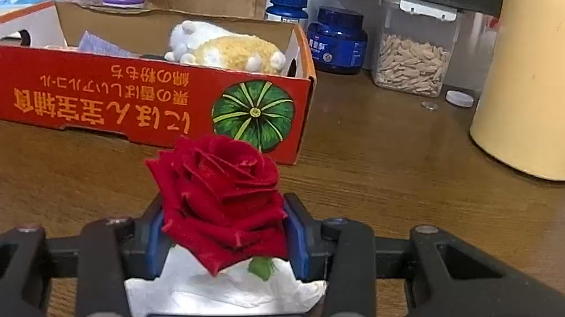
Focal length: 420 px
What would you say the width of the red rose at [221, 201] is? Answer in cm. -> ~3.5 centimeters
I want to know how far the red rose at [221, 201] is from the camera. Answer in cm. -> ~11.8 centimeters
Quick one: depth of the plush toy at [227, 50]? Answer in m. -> ~0.321 meters
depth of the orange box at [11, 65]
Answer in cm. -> ~30.1 centimeters
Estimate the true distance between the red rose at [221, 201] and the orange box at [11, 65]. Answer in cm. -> ~25.9 centimeters
